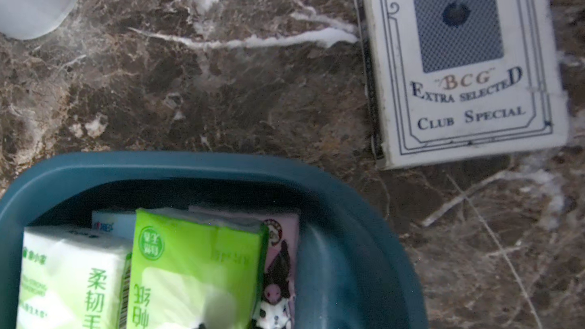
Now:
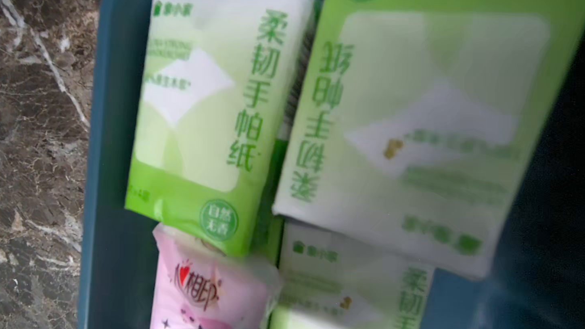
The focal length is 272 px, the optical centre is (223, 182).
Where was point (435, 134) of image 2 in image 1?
out of view
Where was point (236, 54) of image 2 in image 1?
[76, 294]
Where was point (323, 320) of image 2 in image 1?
out of view
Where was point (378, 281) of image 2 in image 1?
out of view
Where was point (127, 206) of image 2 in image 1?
out of view
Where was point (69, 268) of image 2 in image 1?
out of view
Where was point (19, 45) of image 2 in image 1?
out of view
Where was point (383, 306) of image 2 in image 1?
out of view
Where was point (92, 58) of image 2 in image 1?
hidden
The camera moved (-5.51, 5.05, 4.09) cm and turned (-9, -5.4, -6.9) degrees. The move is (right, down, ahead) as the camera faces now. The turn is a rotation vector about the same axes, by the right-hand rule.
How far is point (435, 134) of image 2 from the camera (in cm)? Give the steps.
Same point in image 1: out of view, so can't triangulate
Depth by eye ~ 6.4 cm
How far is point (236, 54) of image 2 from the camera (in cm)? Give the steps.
Same point in image 1: (76, 294)
Lens distortion: small, but non-square pixels can throw off triangulation
Depth by eye ~ 7.7 cm
